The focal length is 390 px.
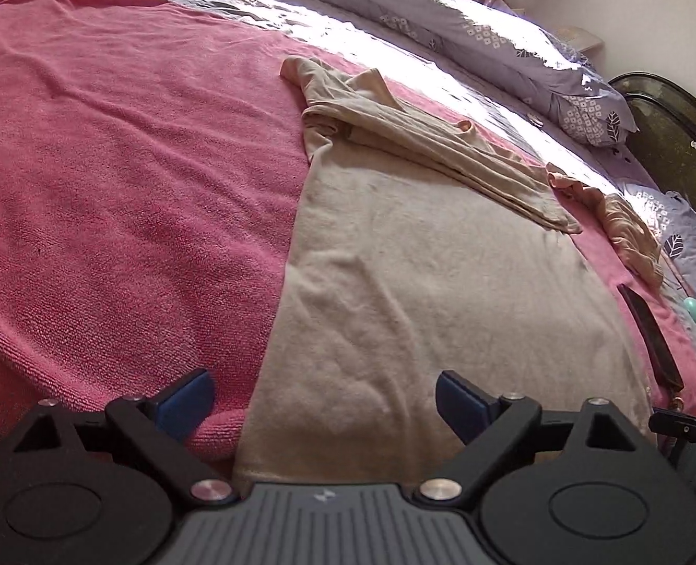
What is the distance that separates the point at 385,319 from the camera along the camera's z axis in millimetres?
197

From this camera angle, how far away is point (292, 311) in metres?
0.17

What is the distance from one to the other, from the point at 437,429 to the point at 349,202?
0.15 metres

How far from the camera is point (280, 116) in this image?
31.3 centimetres

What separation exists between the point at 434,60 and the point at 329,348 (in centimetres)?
99.5

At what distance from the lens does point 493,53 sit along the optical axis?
997 millimetres

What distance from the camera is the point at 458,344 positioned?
213 millimetres

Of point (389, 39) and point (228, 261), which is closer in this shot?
point (228, 261)

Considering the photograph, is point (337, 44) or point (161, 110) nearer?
point (161, 110)

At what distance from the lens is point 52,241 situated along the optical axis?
14.0cm

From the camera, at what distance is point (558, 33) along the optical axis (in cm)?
165.6

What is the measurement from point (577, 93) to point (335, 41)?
37.23 inches

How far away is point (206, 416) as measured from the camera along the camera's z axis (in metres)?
0.12

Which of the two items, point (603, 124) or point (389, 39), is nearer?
point (389, 39)

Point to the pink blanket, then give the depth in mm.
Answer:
[92, 164], 179 mm

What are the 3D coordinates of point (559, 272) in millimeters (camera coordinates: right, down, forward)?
(213, -11, 353)

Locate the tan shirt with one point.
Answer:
(420, 278)

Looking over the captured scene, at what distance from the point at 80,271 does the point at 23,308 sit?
32mm

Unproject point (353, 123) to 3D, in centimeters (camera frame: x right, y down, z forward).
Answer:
(0.6, -13.6, 31.7)
